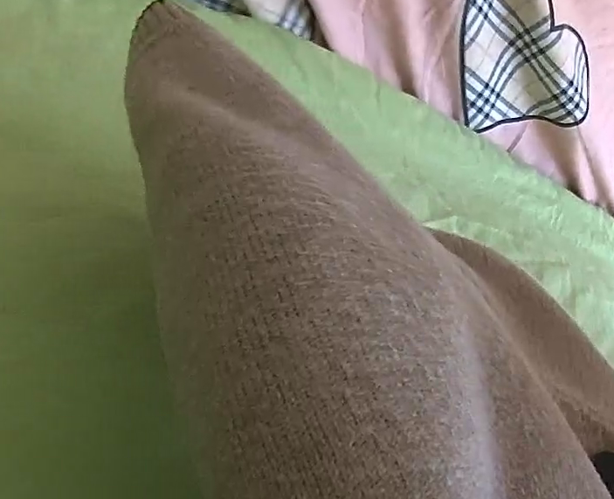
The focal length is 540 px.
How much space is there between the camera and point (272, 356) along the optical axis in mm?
91

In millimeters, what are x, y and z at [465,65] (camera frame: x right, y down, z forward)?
(143, -184, 484)

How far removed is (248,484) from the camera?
0.268 feet

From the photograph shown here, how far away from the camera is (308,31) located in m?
0.457

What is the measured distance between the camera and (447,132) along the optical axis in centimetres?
50.3

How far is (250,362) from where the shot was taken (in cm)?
9.1

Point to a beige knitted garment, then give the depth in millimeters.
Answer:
[344,412], 85 millimeters

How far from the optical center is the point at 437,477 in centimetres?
8.2

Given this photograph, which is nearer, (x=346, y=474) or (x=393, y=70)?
(x=346, y=474)

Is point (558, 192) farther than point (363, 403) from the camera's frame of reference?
Yes

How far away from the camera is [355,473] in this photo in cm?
7.9

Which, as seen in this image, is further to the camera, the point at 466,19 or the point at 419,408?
the point at 466,19

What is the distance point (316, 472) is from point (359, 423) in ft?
0.035

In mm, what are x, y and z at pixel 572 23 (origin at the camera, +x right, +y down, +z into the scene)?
(249, -245, 464)

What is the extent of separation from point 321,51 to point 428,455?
16.63 inches

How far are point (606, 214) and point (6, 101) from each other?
25.72 inches

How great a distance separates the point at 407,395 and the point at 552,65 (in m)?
0.498

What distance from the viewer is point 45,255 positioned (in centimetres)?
21.8
